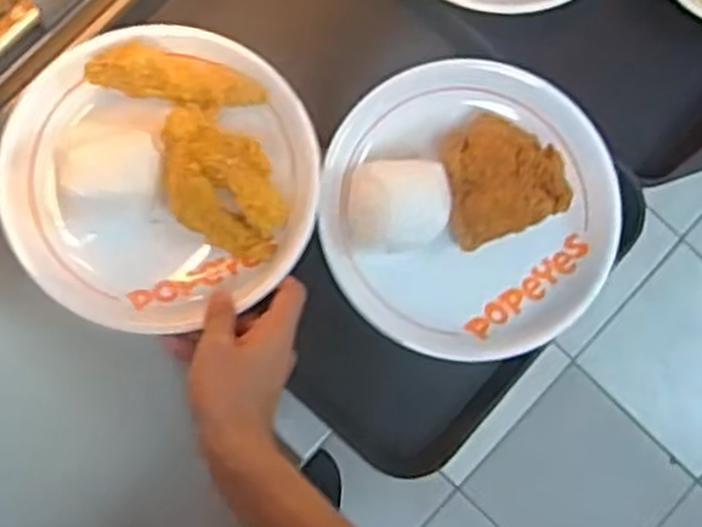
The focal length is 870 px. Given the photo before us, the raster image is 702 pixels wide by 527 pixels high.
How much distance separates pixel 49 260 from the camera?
0.600 m

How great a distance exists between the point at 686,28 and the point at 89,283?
0.493m

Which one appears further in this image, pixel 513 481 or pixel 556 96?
pixel 513 481

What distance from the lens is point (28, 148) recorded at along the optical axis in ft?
2.014

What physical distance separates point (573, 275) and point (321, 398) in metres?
0.211

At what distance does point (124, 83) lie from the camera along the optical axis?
0.612 metres

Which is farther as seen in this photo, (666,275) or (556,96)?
(666,275)

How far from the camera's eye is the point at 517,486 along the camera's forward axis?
145.6 centimetres

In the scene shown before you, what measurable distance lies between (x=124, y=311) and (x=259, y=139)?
157 millimetres

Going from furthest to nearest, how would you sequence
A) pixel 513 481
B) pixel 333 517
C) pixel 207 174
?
1. pixel 513 481
2. pixel 207 174
3. pixel 333 517

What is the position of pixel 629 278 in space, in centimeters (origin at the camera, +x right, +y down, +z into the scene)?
(47.8, 2.6, 151.1)

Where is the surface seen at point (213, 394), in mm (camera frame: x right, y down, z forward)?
(-85, 81, 537)

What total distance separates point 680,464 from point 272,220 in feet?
3.751

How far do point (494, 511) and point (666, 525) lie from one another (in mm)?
304

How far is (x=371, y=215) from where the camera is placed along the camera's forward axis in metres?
0.624

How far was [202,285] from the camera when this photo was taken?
0.621 m

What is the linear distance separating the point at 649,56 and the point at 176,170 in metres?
0.378

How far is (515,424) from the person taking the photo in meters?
1.463

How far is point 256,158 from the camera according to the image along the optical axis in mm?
617

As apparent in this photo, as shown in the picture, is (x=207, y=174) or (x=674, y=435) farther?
(x=674, y=435)

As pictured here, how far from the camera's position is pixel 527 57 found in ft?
2.275

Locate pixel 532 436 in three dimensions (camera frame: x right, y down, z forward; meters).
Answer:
(0.304, 0.291, 1.469)

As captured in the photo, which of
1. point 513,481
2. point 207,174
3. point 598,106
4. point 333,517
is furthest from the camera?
point 513,481
